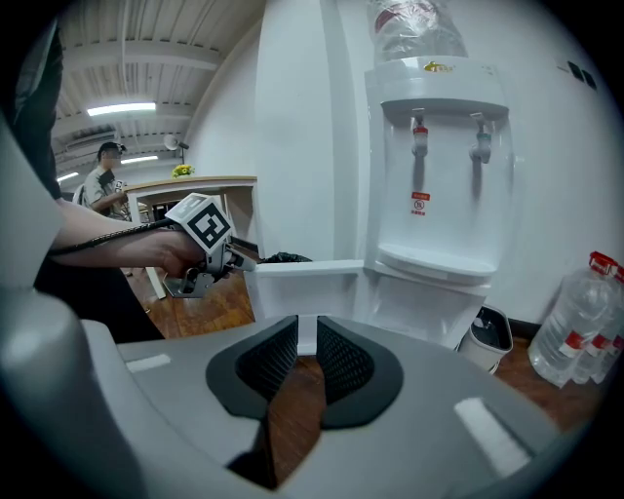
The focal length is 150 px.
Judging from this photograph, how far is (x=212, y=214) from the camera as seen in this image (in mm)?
193

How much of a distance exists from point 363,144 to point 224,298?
109.8 cm

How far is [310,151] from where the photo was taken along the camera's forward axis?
20.37 inches

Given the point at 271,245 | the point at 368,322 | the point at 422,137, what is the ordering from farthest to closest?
1. the point at 271,245
2. the point at 368,322
3. the point at 422,137

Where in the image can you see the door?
(302, 287)

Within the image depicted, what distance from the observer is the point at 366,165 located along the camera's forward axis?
60.3cm

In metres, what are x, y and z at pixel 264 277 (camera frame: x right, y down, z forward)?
(-0.104, 0.072, 0.315)

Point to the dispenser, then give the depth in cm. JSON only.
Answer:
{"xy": [440, 195], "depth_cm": 21.1}

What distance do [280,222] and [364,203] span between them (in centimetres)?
42.7

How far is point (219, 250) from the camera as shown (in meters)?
0.213

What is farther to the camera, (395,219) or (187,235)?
(395,219)

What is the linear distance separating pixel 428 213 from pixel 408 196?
0.052m

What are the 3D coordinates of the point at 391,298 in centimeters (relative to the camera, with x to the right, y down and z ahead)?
(21.6, 14.5, 35.4)

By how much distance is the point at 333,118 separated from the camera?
0.433m

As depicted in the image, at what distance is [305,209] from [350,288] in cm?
38.5

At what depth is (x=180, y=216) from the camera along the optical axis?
0.164m

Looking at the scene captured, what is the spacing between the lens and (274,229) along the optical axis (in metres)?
0.783

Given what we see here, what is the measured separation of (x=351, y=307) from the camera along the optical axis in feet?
1.230

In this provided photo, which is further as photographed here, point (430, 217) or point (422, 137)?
point (430, 217)
